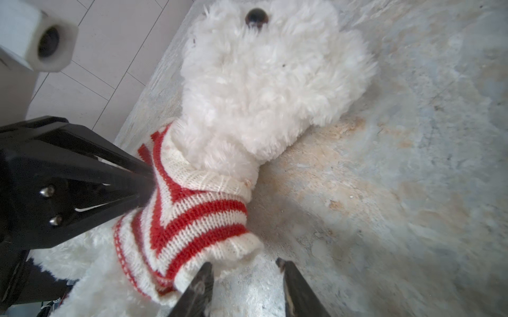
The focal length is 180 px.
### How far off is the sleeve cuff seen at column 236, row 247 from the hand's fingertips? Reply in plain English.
Right now, the sleeve cuff seen at column 236, row 247 is 1.3 centimetres from the gripper tips.

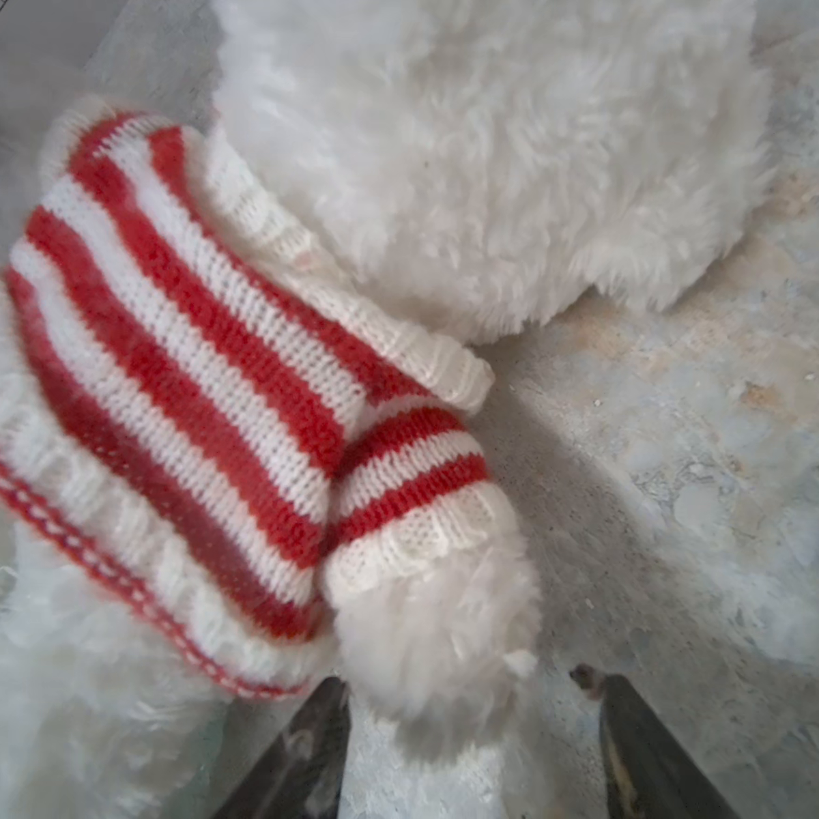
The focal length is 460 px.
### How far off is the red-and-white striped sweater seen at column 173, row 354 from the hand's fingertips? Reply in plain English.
Right now, the red-and-white striped sweater seen at column 173, row 354 is 8.9 centimetres from the gripper tips.

